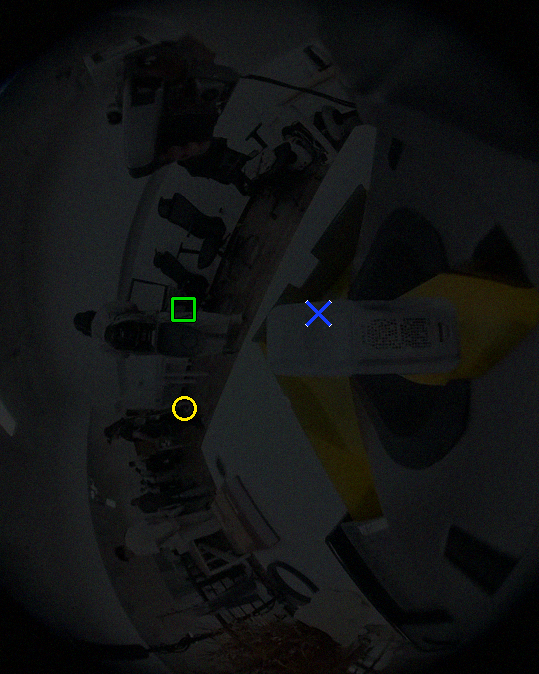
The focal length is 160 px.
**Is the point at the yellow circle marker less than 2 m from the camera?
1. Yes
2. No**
2. No

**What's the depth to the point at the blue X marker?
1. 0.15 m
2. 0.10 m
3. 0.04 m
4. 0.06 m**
2. 0.10 m

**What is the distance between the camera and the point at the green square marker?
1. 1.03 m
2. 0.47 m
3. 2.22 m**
3. 2.22 m

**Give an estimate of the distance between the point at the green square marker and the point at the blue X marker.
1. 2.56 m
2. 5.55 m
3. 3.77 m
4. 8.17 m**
1. 2.56 m

